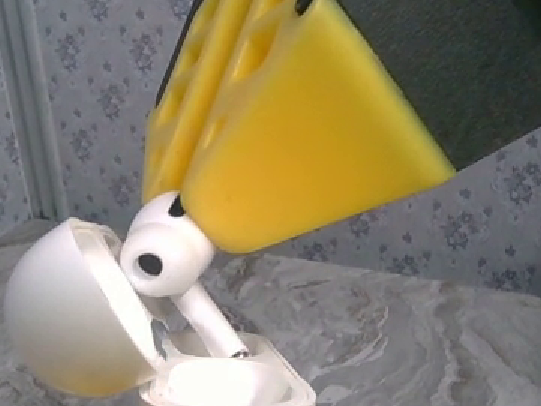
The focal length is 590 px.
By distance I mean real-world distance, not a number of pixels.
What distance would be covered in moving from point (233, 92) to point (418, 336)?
0.520 metres

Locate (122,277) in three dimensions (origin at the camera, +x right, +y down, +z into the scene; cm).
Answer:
(-2.2, 1.1, 8.6)

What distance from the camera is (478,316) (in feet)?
1.985

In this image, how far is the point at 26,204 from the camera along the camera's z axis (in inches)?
34.11

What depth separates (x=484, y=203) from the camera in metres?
0.699

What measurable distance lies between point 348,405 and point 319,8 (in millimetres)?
446

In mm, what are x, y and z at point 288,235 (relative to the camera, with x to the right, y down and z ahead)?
(3, 6, 97)

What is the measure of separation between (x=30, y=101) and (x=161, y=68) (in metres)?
0.212

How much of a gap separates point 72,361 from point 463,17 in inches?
3.10

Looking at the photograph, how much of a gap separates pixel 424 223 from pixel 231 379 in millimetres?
676

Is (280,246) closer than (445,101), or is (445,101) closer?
(445,101)

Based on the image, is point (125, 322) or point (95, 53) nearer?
point (125, 322)

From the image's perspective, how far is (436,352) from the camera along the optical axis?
54.7 centimetres

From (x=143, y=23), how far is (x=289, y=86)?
0.716 metres

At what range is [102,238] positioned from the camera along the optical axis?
9.0 cm

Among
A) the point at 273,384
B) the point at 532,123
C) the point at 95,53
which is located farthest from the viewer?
the point at 95,53

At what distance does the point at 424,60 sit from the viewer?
9.2 cm

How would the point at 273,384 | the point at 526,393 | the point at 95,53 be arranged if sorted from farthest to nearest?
the point at 95,53 → the point at 526,393 → the point at 273,384

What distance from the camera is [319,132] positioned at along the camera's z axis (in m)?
0.090

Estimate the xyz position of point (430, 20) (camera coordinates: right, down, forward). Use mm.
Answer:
(23, -27, 93)

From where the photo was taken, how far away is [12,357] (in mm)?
531

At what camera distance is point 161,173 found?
0.365 ft
